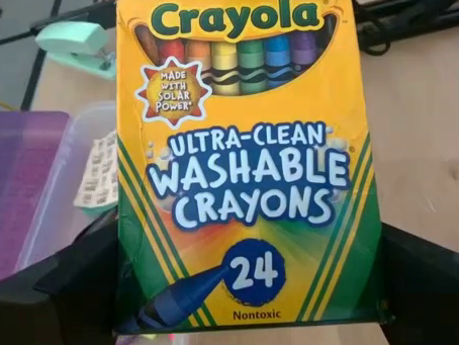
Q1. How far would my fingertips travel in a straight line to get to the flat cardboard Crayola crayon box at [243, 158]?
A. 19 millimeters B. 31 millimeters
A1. B. 31 millimeters

